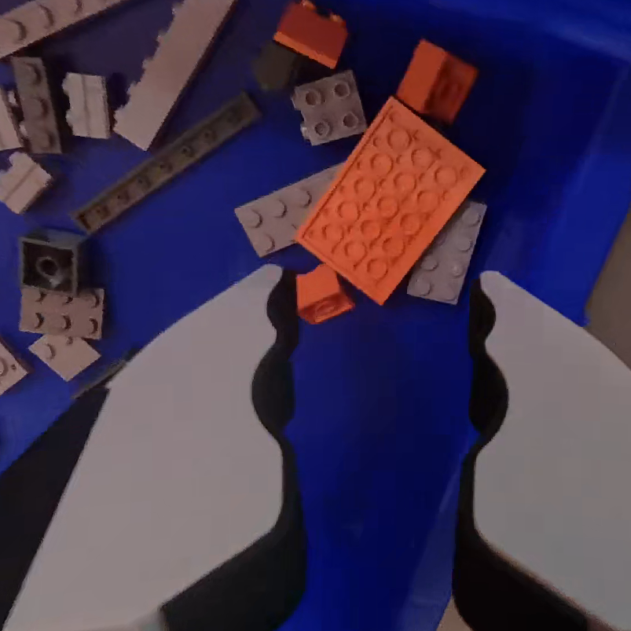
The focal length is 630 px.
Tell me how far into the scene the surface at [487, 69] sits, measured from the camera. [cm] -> 16.8 centimetres
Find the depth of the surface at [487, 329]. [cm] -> 10.9 centimetres
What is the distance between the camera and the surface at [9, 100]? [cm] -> 17.8 centimetres
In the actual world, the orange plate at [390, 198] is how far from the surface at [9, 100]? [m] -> 0.104 metres
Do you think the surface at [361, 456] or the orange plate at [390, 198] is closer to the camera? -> the orange plate at [390, 198]
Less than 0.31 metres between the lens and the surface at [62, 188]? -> yes
